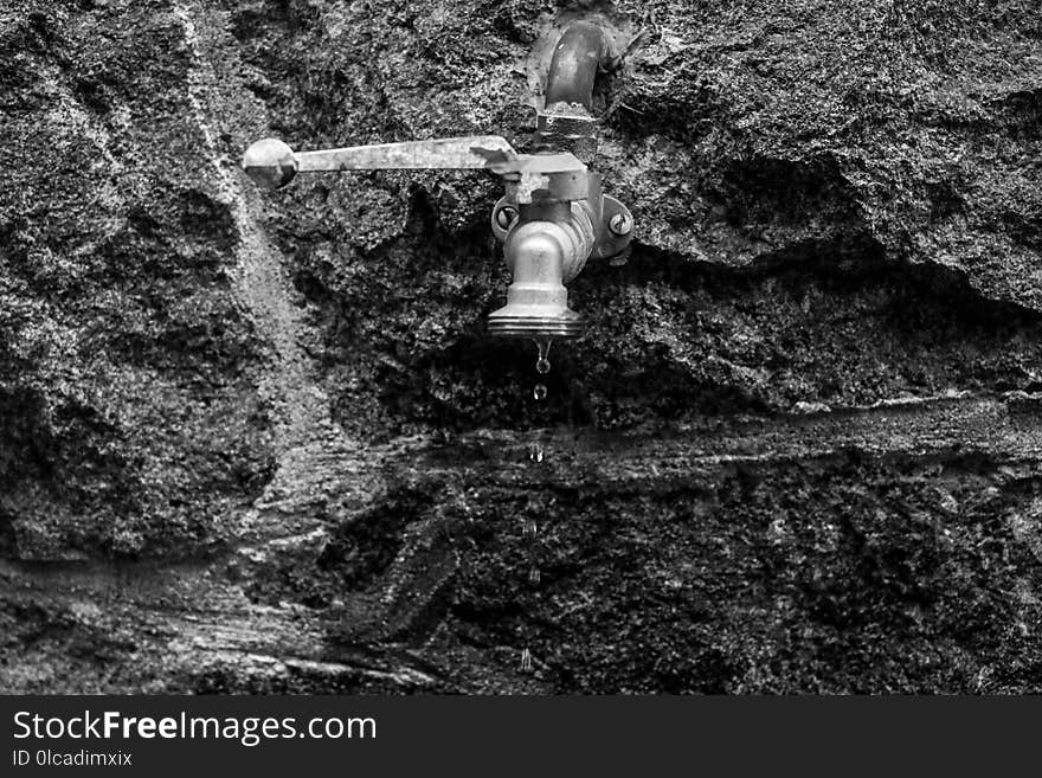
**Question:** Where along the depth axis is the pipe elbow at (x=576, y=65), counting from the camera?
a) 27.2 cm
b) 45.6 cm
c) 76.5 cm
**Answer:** c

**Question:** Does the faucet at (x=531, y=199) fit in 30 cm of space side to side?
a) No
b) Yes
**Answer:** b

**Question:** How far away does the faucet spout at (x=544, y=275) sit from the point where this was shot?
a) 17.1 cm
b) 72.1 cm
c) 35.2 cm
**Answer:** b

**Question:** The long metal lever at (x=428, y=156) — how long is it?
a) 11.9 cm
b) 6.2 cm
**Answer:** a

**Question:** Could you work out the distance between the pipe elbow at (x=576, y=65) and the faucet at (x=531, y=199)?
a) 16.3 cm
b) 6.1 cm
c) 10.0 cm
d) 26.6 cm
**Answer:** b

